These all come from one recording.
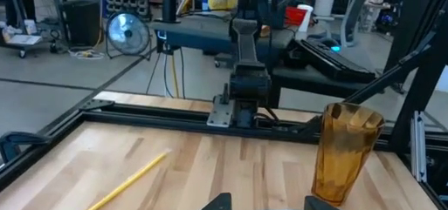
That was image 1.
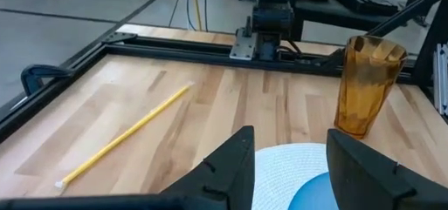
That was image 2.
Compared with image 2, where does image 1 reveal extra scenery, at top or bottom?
Top.
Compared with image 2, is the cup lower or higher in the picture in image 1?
Lower.
